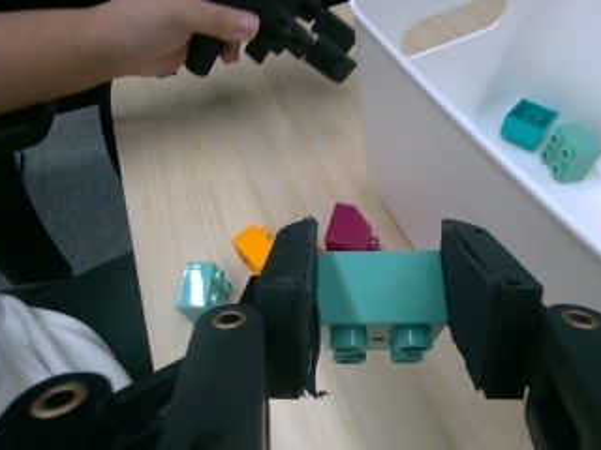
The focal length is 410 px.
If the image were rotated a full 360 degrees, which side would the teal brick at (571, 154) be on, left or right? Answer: right
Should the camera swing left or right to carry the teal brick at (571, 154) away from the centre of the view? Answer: left
